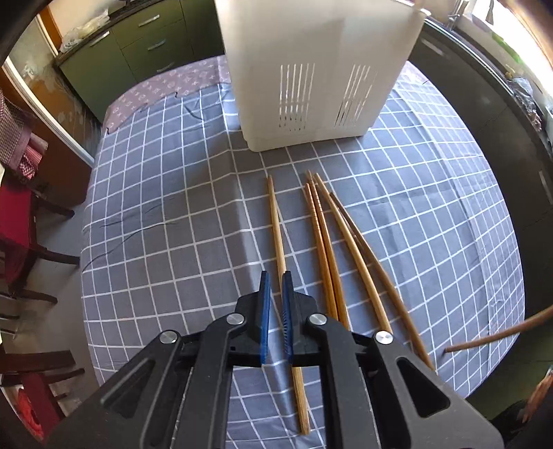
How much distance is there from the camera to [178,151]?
0.200 metres

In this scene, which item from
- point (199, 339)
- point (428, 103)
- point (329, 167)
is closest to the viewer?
point (199, 339)

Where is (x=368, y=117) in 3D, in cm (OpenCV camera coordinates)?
(9.0, -10.5, 17.2)

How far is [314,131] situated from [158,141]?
0.175 meters

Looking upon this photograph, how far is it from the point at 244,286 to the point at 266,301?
0.071 metres

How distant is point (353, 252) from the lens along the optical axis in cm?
16.6

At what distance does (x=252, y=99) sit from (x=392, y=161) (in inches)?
6.20

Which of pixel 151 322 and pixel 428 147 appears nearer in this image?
pixel 151 322

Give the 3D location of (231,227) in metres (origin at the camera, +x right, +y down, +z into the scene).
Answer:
(-0.036, 0.001, 0.175)

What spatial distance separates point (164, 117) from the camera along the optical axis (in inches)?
8.62

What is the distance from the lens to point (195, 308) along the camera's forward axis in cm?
15.5

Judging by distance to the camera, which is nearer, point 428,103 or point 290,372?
point 290,372

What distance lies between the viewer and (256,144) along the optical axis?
18.3 cm

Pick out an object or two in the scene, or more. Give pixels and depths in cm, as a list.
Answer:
- checked tablecloth (173, 214): 17.9 cm
- white slotted utensil holder (321, 73): 11.5 cm

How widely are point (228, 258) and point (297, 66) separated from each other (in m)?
0.151

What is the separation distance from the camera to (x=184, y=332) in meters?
0.148

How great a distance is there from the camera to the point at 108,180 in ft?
0.636

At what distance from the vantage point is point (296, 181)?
18.7cm
